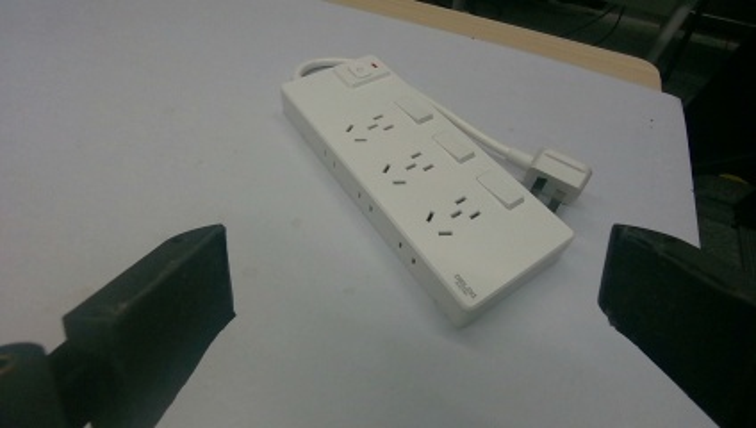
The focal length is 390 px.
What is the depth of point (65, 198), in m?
0.246
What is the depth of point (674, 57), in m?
1.468
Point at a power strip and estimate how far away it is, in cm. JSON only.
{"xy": [473, 236], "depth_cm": 21.8}
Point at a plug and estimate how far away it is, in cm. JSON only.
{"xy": [557, 175], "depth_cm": 24.2}
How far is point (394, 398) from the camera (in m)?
0.188
